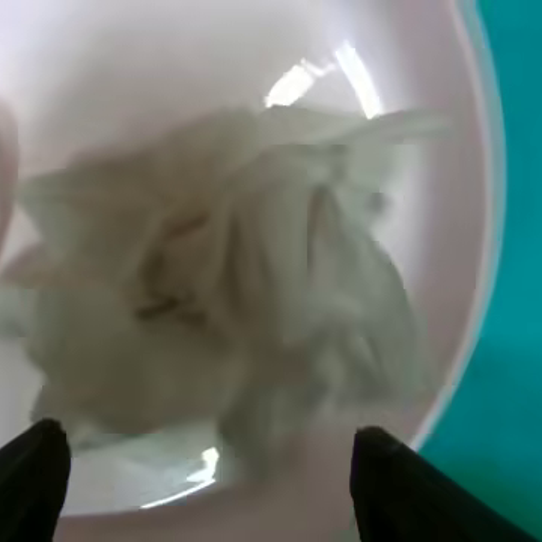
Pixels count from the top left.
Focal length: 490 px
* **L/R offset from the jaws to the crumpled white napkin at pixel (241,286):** 0.8 cm right
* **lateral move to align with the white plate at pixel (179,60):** 0.6 cm left
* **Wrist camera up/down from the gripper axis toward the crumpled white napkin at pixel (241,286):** Up
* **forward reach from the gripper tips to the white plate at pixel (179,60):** 4.6 cm
